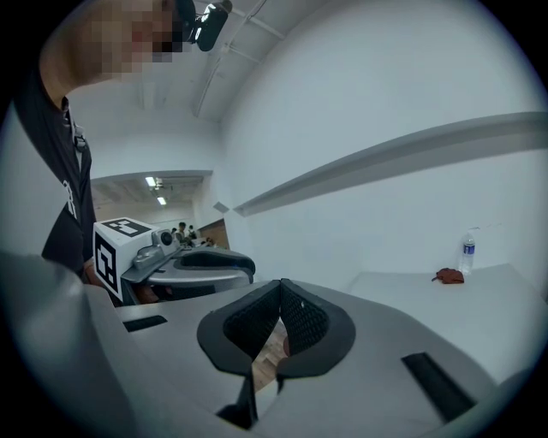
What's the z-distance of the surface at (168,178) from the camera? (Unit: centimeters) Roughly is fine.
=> The surface at (168,178) sits about 245 cm away.
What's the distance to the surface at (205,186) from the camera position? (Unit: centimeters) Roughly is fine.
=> Somewhere near 284 cm.
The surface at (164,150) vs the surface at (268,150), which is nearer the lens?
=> Pretty sure it's the surface at (268,150).
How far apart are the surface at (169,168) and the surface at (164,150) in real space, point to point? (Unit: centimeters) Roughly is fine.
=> Just about 25 cm.
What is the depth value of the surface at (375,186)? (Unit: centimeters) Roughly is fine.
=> About 54 cm from the camera.
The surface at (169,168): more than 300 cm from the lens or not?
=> Nope
